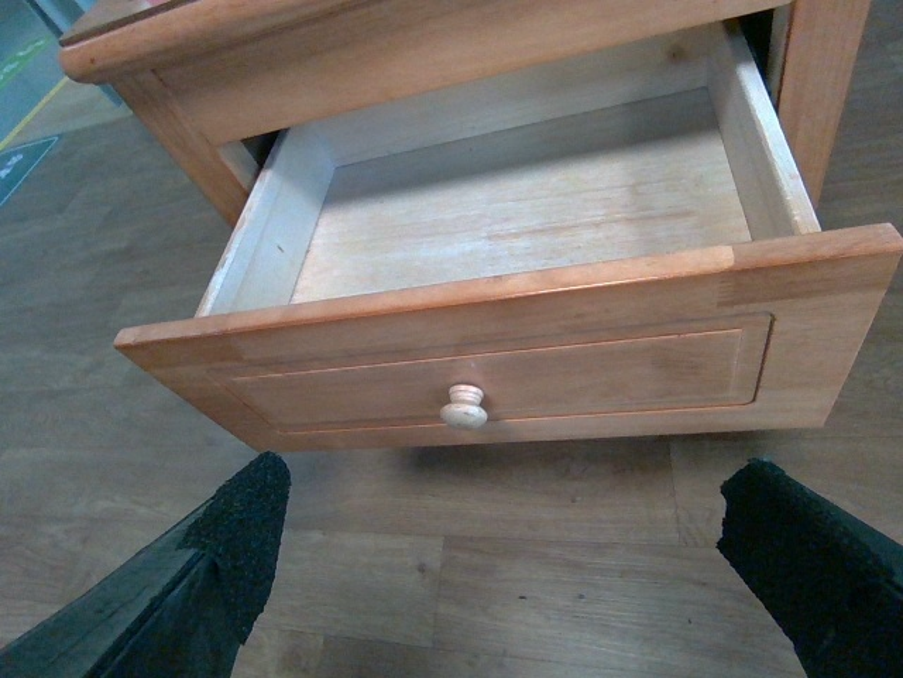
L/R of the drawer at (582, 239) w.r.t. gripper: Right
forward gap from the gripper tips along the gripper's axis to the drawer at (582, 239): 30.0 cm
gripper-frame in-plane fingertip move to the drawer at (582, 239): Right 8.1 cm, then down 6.2 cm
